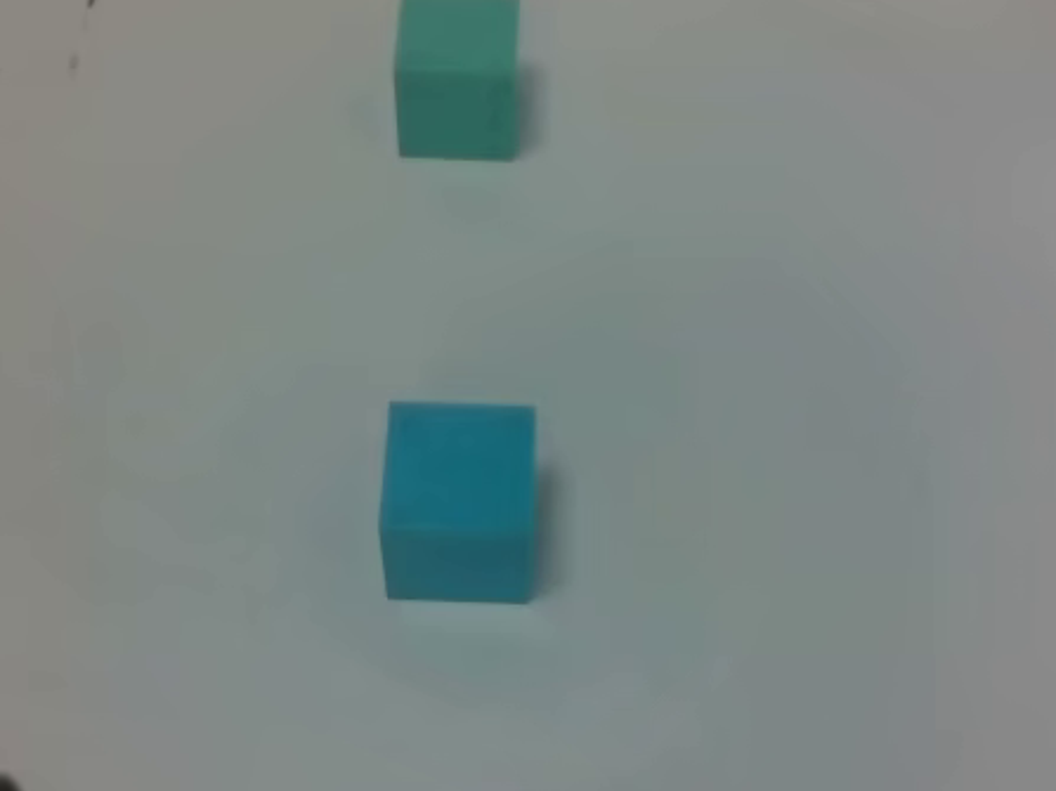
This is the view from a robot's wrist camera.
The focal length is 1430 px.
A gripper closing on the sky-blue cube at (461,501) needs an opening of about 1.6 inches.
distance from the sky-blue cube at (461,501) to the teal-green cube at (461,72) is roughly 6.8 inches
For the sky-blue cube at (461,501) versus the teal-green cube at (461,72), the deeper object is the teal-green cube.
